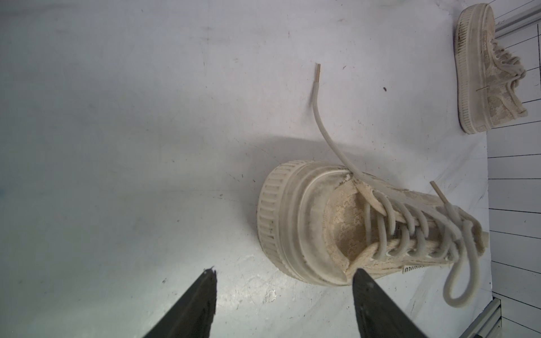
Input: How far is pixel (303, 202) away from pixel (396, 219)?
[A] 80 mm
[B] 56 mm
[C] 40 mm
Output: A
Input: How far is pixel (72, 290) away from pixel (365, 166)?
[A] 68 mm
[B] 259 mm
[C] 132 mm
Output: B
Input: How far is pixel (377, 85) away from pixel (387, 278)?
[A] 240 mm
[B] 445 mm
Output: A
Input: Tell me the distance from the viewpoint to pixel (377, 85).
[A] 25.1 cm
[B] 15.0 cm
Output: A
